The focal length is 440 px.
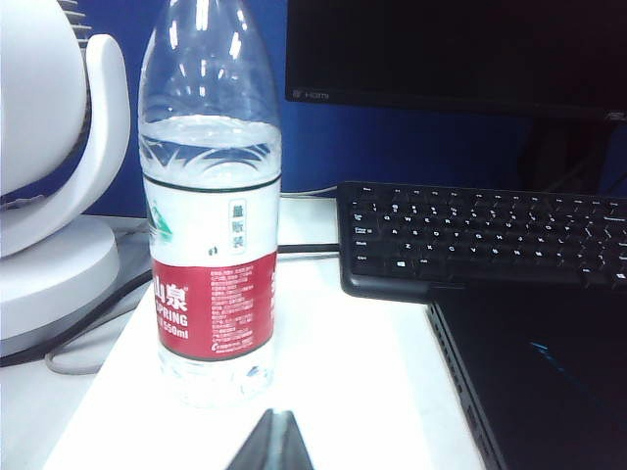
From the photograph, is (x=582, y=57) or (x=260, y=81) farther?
(x=582, y=57)

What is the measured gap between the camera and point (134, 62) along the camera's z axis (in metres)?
0.485

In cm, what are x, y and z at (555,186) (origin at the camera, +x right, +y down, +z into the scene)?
(25.7, -5.5, 49.1)

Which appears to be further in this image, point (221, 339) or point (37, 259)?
point (37, 259)

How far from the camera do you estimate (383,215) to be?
41.0 cm

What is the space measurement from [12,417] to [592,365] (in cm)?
35.1

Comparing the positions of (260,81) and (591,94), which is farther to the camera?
(591,94)

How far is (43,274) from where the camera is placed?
0.348 metres

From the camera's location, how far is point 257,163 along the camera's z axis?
19.4 centimetres

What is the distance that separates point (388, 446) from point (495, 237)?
0.227 metres

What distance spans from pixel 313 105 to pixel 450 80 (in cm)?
17.5

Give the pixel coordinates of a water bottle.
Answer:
(211, 216)

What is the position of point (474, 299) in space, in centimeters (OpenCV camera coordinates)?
(11.2, 4.6, 32.5)

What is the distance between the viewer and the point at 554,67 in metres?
0.387

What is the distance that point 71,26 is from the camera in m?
0.325

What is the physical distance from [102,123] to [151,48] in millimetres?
208

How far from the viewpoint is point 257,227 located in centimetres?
20.6

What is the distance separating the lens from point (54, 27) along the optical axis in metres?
0.309
